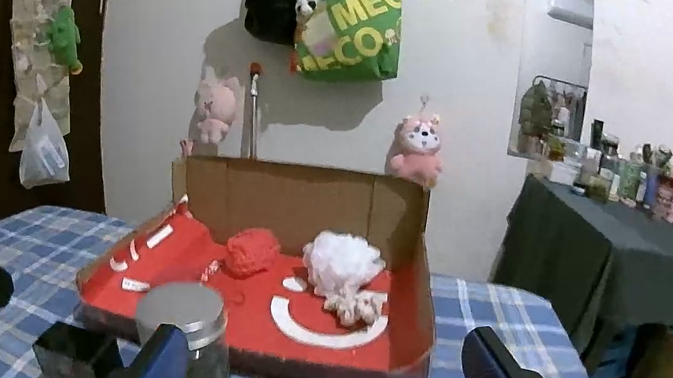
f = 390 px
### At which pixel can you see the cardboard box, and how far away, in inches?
(301, 202), 21.4 inches

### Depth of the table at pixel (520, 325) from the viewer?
It's about 17.1 inches away.

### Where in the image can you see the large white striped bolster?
I can't tell, because I don't see any large white striped bolster.

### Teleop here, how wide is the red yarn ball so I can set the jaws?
Approximately 3.1 inches.

